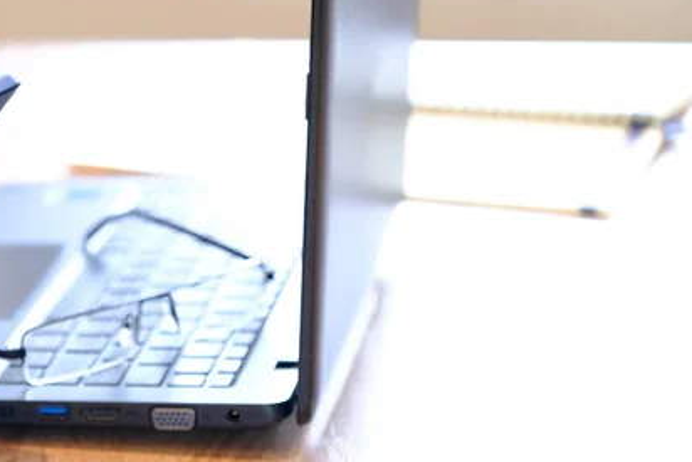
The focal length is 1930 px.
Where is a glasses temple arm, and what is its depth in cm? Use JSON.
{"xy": [178, 231], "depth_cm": 109.1}
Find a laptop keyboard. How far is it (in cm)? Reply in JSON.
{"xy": [163, 346], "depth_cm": 95.4}
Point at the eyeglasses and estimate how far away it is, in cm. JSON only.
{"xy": [135, 316], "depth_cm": 98.4}
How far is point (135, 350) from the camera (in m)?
0.95
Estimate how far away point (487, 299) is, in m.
1.01
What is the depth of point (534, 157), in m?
1.19
